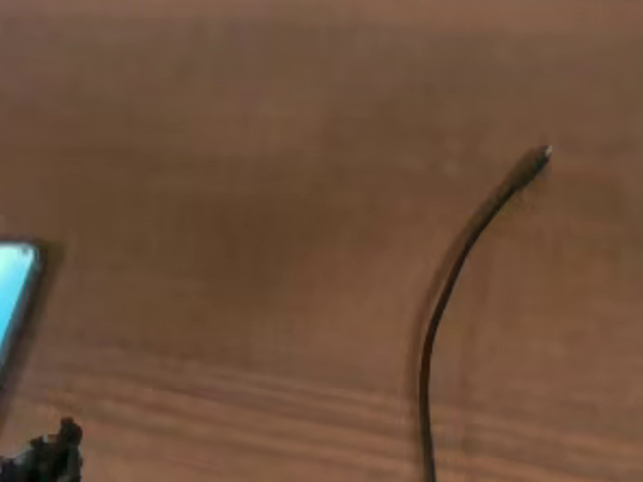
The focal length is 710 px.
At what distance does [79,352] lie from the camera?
15.79 inches

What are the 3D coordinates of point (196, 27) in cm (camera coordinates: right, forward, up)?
(-8.2, 49.0, 14.5)

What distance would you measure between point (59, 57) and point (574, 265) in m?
0.370

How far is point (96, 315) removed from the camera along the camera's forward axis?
40.9 centimetres

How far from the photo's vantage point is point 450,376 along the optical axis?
1.134 feet

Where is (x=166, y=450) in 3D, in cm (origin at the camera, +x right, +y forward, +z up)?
(-7.5, 36.5, -10.3)

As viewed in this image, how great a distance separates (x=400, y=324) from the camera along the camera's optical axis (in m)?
0.364

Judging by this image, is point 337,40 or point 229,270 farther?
point 337,40

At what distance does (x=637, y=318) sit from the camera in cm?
33.4

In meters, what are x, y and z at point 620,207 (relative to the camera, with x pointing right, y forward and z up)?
(0.161, 0.361, 0.018)

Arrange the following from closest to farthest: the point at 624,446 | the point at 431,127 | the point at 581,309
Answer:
the point at 624,446 → the point at 581,309 → the point at 431,127

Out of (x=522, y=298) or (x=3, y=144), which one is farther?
(x=3, y=144)

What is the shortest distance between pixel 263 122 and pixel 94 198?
111 mm

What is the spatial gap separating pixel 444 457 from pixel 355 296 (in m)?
0.095

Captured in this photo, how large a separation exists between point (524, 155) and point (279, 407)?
0.191 m

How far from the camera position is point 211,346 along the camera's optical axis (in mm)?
384

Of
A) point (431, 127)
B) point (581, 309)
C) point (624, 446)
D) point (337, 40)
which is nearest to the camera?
point (624, 446)

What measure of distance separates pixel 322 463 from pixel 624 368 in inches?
6.00

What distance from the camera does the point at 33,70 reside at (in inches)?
19.93

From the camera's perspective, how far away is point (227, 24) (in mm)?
485

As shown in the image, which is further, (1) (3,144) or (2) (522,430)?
(1) (3,144)

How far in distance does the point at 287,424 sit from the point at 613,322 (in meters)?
0.170

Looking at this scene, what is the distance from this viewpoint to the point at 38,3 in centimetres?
53.7
